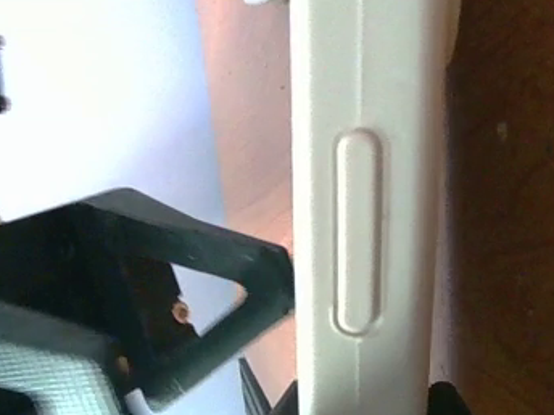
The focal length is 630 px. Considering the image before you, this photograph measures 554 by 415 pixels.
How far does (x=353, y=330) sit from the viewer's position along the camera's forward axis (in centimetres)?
6.1

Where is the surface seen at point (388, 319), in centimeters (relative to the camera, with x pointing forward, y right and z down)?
(6.0, 1.1, 1.1)

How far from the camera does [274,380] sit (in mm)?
442

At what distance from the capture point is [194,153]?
0.736m

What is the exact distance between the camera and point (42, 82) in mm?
713

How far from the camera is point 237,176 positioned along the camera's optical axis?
0.472 metres

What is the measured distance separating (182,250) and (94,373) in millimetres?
59

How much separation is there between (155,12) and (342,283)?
72.0 cm

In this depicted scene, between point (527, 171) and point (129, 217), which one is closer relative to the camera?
point (527, 171)

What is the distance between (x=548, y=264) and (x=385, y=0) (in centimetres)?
5.3

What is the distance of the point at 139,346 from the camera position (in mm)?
189

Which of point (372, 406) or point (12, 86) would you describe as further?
point (12, 86)

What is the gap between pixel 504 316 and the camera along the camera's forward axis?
10.2 centimetres

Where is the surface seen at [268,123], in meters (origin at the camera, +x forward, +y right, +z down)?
(0.299, -0.003, -0.040)

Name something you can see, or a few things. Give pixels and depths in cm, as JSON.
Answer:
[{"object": "side button", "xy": [355, 230], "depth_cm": 5.8}, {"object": "white phone case", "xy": [366, 50], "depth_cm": 5.3}]

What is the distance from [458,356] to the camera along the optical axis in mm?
123

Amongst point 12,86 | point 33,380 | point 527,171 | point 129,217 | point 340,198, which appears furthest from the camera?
point 12,86
